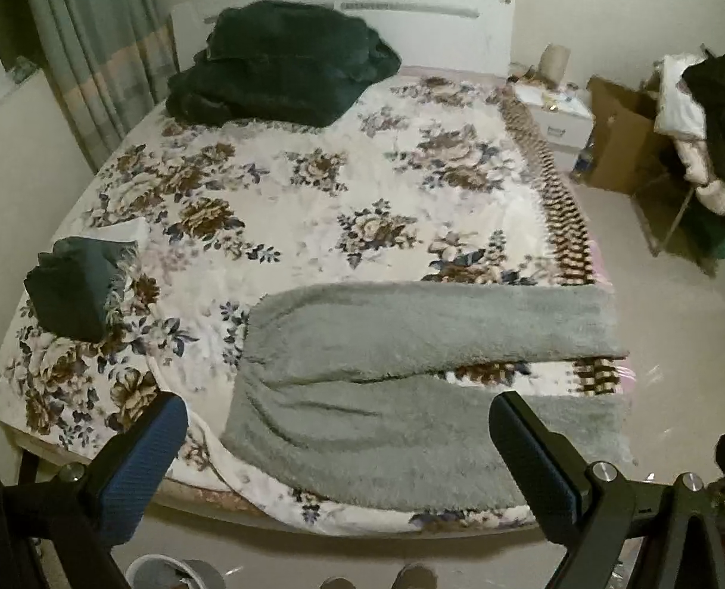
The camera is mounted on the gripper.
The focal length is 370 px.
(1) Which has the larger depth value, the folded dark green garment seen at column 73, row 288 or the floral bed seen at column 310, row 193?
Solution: floral bed
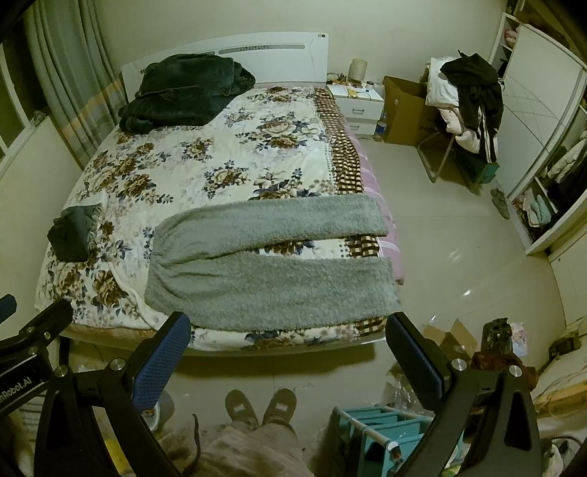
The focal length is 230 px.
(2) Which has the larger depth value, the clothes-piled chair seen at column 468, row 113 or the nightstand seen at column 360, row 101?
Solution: nightstand
